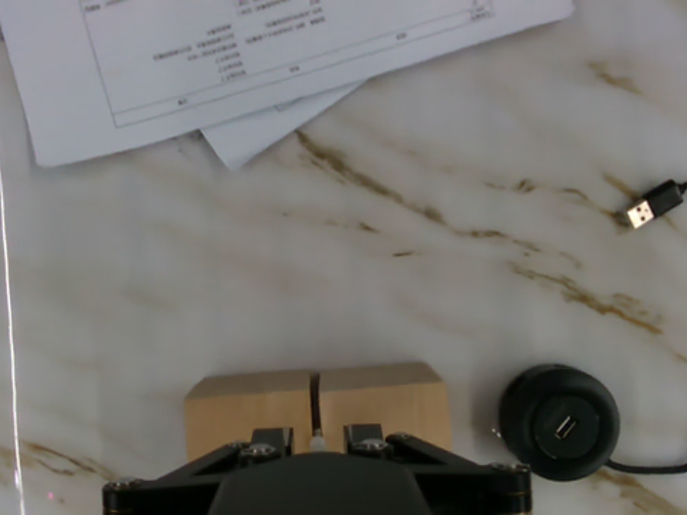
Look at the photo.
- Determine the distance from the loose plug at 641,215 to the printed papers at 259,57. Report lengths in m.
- The distance is about 0.227m.
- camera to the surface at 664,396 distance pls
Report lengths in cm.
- Looks like 36.6cm.
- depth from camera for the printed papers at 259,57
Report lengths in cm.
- Somewhere near 35.8cm.
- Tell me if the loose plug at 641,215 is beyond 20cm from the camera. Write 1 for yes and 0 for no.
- 1
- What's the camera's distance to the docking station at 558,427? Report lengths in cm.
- Approximately 34.2cm.
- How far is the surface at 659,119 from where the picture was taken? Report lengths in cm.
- 36.8cm or so.
